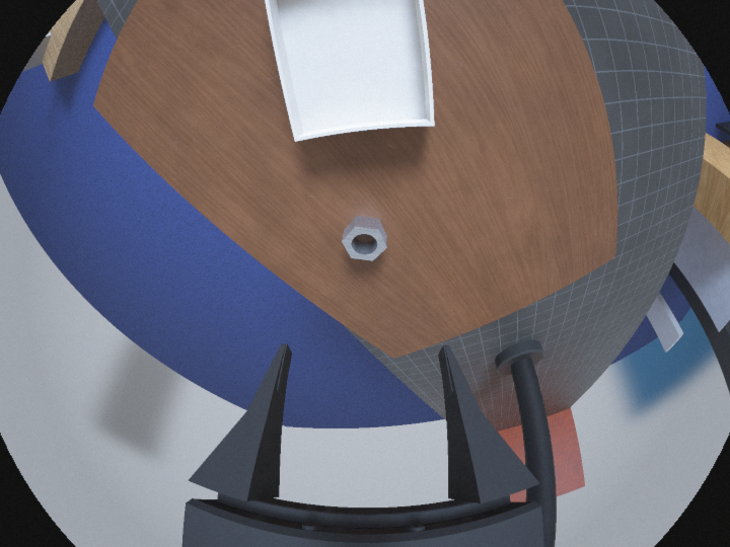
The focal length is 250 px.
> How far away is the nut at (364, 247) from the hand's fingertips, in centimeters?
~11.3 centimeters
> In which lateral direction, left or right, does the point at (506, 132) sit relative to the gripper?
right
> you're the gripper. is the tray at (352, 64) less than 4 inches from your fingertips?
no
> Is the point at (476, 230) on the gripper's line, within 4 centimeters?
no
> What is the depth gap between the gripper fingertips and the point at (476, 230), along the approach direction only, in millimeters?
~115 millimeters
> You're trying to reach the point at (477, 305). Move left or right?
right
